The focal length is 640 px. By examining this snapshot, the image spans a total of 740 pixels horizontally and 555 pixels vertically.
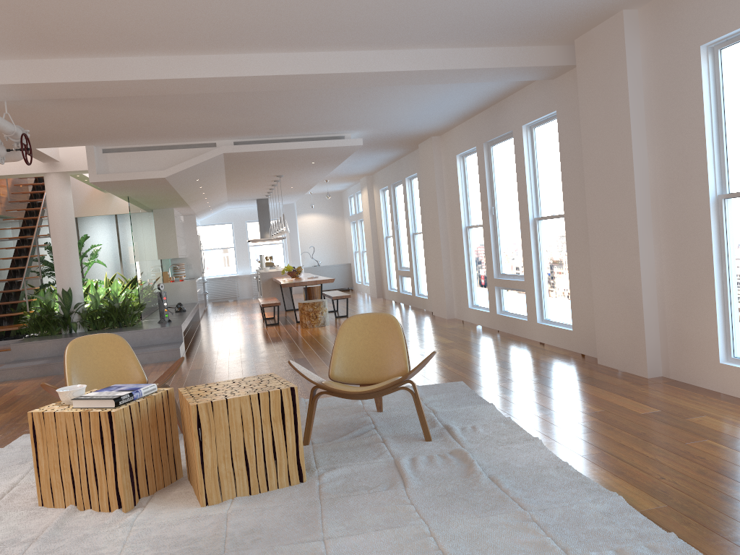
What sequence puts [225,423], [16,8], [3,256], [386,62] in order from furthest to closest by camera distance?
[3,256] → [386,62] → [16,8] → [225,423]

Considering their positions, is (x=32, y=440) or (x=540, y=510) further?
(x=32, y=440)

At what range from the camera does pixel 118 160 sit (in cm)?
793

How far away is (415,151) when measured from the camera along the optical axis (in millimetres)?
10682

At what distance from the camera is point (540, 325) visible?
688 cm

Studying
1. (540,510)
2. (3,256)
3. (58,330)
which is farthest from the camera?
(3,256)

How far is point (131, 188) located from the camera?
28.9 ft

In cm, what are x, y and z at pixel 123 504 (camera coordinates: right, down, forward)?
(-123, 113, 318)

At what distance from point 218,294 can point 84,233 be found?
17.2 ft

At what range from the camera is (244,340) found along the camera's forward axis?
9.28 metres

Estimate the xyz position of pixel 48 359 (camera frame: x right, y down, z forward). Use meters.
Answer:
(-4.00, 1.02, 7.97)

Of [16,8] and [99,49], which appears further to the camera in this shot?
[99,49]

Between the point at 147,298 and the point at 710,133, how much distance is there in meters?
8.73

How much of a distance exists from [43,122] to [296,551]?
17.8ft

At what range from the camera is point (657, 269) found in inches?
192

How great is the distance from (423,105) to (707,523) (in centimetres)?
551

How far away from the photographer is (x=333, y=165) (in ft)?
33.6

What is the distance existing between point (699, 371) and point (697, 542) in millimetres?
2435

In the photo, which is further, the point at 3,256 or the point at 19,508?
the point at 3,256

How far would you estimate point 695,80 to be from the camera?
4.31m

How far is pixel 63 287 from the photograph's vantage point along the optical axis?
8790 millimetres

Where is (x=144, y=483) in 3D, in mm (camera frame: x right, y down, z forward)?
(-1173, 1072, 3328)

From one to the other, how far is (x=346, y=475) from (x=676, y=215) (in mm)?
3031
